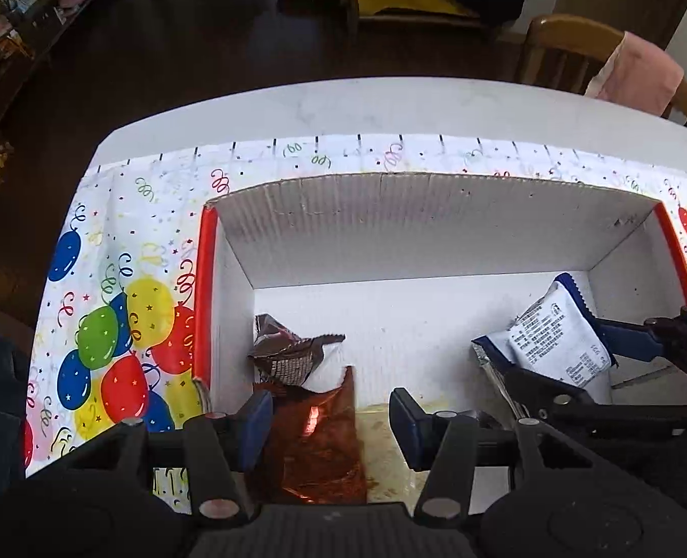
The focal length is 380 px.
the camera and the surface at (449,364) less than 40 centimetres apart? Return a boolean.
true

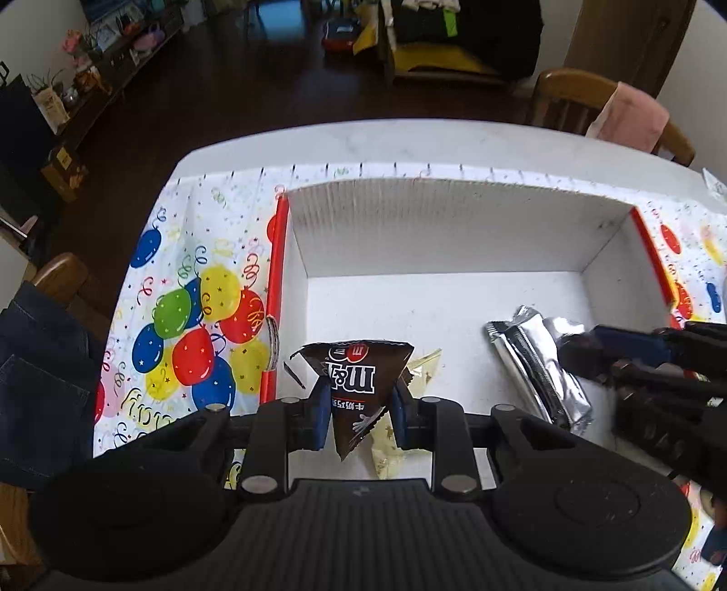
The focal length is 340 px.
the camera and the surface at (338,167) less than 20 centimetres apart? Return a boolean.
false

